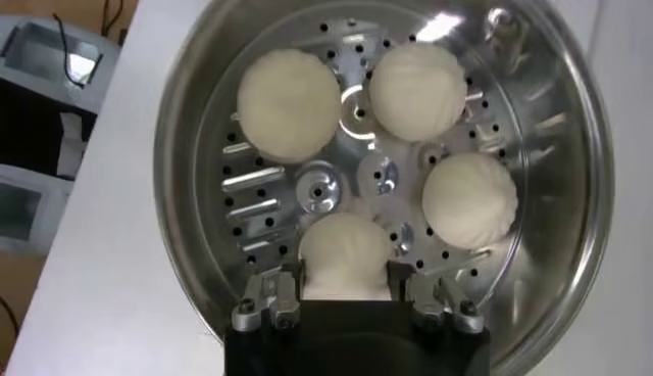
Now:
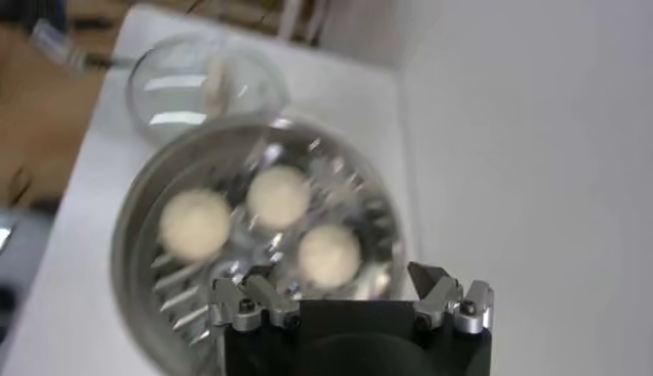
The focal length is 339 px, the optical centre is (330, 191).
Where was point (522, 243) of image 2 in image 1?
out of view
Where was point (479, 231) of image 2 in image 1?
hidden
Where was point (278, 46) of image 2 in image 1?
out of view
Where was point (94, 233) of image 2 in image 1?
[126, 137]
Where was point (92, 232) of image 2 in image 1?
[124, 136]
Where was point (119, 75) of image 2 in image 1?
out of view
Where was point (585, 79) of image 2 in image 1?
out of view
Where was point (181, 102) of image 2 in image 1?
out of view
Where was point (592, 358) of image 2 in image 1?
out of view
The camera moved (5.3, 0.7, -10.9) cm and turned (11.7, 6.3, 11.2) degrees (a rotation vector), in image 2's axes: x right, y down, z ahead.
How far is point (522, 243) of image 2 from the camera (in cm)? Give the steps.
Match in image 1: out of view, so can't triangulate
Depth by eye ≈ 46.4 cm
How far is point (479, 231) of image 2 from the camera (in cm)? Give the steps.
Match in image 1: hidden, so can't triangulate
Depth by eye ≈ 55.5 cm
